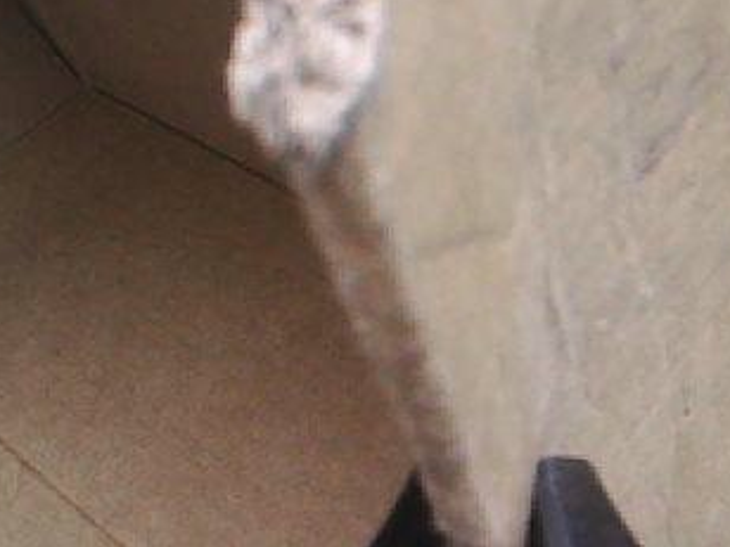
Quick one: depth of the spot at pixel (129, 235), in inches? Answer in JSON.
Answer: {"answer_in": 12.2}
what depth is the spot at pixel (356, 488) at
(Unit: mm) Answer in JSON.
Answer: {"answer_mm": 257}
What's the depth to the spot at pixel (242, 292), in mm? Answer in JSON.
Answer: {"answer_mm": 292}
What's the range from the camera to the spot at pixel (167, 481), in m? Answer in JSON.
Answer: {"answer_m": 0.273}
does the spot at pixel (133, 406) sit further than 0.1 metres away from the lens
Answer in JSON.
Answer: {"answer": true}
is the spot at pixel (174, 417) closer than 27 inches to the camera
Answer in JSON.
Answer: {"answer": true}
